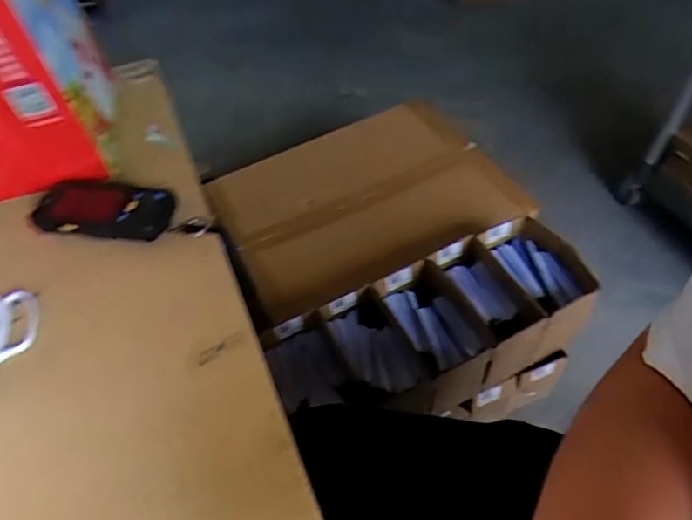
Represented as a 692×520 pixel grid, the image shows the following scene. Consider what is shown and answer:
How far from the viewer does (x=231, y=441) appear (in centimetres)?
43.0

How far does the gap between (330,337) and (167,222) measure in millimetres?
514

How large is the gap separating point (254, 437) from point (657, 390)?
0.31 m

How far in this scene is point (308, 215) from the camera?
1562 mm

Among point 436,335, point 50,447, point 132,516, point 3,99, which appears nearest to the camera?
point 132,516

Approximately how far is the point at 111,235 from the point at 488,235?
2.934 feet

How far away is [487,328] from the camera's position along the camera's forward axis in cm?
104.0

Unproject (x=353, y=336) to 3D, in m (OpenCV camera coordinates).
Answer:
(0.015, 0.155, 1.024)

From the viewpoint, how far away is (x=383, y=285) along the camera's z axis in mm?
1075

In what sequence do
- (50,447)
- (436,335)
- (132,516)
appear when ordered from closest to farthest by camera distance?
(132,516) → (50,447) → (436,335)

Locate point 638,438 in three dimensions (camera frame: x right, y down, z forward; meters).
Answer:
(0.177, 0.108, 0.306)

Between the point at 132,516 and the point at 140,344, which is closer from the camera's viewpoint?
the point at 132,516

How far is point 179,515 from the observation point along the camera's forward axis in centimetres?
39.2

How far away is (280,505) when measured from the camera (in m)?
0.40

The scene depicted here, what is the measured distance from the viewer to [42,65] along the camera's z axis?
1.656 ft

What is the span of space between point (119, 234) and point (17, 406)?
193 millimetres

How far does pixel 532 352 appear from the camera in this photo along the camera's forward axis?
1.09 meters

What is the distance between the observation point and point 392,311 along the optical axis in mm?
1033

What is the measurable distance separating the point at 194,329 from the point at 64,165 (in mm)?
266

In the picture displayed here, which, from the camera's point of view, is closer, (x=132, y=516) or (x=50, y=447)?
(x=132, y=516)

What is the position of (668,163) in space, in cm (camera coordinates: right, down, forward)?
(116.7, -34.9, 182.8)

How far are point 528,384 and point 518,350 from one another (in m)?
0.22

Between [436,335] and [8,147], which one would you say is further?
[436,335]
